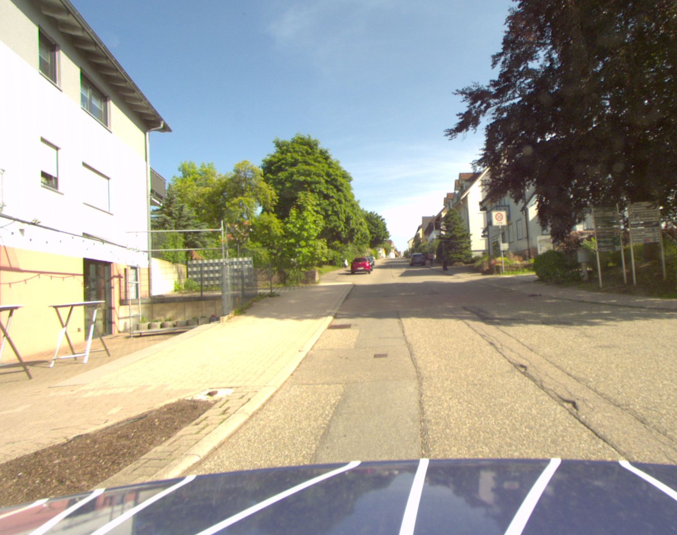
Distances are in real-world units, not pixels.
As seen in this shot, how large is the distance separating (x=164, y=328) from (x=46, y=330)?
2639 millimetres

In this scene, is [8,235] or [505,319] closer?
[505,319]

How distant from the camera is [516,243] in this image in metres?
27.3

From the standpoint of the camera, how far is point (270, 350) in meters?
7.58

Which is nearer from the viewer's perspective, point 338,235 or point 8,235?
point 8,235

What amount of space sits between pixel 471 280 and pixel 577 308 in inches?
435

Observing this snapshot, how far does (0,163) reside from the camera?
33.6ft

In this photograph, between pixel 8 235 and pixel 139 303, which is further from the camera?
pixel 139 303

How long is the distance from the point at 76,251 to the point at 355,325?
858 cm

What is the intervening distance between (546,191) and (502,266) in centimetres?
961

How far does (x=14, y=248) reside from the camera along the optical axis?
10540 mm

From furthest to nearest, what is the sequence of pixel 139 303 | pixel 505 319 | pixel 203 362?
pixel 139 303 → pixel 505 319 → pixel 203 362

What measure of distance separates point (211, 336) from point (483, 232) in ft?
101

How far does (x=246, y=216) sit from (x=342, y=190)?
329 inches

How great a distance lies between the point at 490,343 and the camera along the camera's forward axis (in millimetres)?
6607

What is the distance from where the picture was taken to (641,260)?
14.6 m

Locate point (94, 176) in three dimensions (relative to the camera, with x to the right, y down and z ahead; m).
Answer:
(-7.44, -2.90, 14.45)

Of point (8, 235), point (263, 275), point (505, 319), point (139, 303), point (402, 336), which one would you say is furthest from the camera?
point (263, 275)

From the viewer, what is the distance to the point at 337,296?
16.0m

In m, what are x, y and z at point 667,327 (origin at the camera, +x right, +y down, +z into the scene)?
(6.52, 1.22, 6.50)

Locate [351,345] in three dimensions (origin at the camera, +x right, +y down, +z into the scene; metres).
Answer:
(0.33, 1.47, 7.45)

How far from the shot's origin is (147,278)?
1817 centimetres

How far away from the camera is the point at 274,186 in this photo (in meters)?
29.8
